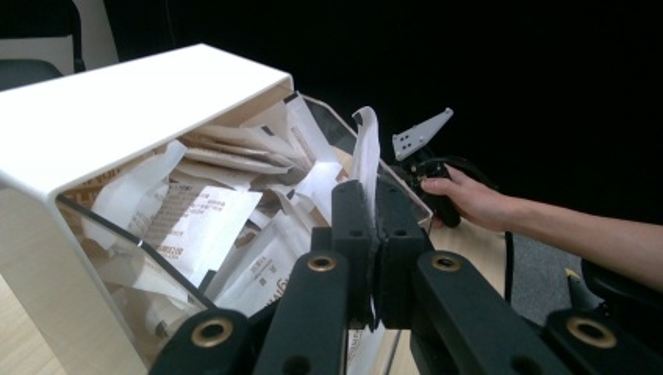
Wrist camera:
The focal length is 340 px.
**distance from camera to pixel (524, 246)? I need it in centimeters.**
157.6

**what depth is pixel (463, 166) at
I need it in centimeters.**
46.3

**Along the viewing direction, how far away is pixel (236, 174)? I need it in centimeters.**
18.3

**How far is pixel (271, 353) located from pixel (66, 278)? I need it in centimeters.**
11.0

